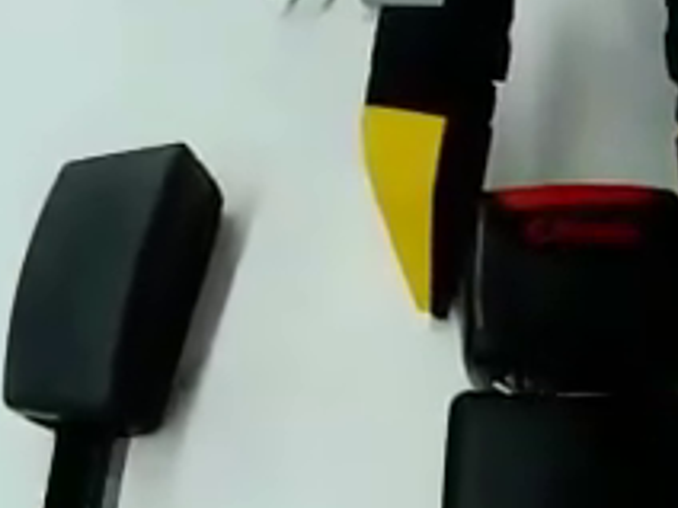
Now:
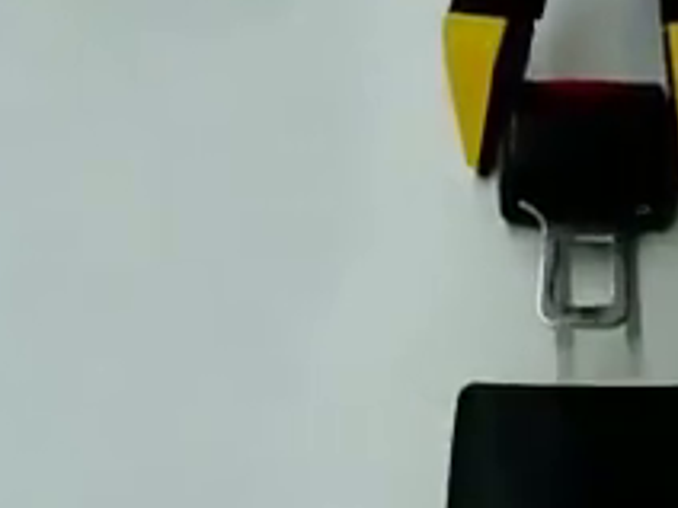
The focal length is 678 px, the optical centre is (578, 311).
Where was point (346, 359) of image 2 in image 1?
[95, 144]
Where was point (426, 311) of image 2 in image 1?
[149, 110]
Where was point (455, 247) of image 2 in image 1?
[186, 67]
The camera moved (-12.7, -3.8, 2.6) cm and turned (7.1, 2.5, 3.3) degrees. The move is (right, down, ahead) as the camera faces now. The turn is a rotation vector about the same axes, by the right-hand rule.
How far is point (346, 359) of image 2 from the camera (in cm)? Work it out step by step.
Match in image 1: (95, 144)
Lens distortion: too large to triangulate
Depth by eye ≈ 16.6 cm
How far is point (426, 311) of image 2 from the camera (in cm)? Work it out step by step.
Match in image 1: (149, 110)
Lens distortion: too large to triangulate
Depth by eye ≈ 17.5 cm
